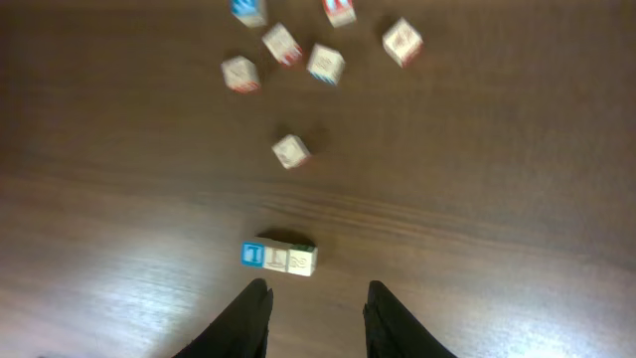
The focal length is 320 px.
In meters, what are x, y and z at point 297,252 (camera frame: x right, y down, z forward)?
(-0.021, 0.091, 0.395)

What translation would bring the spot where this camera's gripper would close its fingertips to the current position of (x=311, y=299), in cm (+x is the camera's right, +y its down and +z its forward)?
(-0.5, 12.7, 33.2)

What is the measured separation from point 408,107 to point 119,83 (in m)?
0.421

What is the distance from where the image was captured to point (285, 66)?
0.417 m

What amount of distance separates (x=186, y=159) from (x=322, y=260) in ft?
0.782

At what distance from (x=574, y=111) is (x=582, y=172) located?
0.066 meters

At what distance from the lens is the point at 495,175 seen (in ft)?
1.196

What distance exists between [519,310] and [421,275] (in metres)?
0.112

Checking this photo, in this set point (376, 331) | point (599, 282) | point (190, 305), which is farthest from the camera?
point (190, 305)

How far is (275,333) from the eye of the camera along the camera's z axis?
442mm

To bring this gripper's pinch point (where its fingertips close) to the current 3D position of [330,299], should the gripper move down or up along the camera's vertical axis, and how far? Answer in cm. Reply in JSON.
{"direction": "down", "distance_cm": 12.4}

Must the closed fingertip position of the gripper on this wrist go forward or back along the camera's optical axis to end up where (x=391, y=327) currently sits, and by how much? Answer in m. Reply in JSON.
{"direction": "back", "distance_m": 0.028}

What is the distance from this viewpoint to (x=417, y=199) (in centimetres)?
38.7

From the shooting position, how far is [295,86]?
41.5 cm

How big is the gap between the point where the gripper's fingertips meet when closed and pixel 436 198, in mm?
321

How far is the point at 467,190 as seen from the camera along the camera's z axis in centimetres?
37.3

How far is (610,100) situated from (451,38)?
0.175m

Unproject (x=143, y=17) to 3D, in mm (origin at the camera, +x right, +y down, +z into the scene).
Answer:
(-249, -233, 465)

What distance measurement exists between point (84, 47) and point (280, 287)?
471 mm

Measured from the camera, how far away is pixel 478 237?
0.372m

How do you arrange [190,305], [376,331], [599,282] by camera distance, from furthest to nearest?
[190,305] > [599,282] > [376,331]

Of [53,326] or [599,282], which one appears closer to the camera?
[599,282]

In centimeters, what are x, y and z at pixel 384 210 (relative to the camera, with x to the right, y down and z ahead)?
(8.5, 4.0, 39.7)

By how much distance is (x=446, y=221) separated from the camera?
14.96 inches

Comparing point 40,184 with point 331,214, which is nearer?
point 331,214

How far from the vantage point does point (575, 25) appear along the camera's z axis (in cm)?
33.8

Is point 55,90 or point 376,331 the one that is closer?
point 376,331
